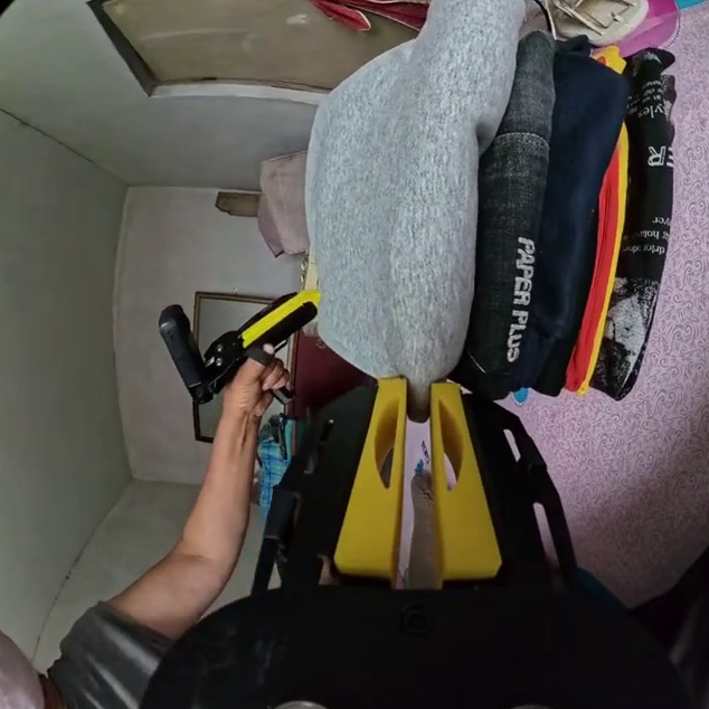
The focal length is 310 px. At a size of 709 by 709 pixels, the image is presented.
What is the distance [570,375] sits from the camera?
0.269 meters

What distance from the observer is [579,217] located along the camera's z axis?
20.1 cm

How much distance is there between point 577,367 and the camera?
266 mm

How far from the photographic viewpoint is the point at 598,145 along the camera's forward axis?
7.00 inches
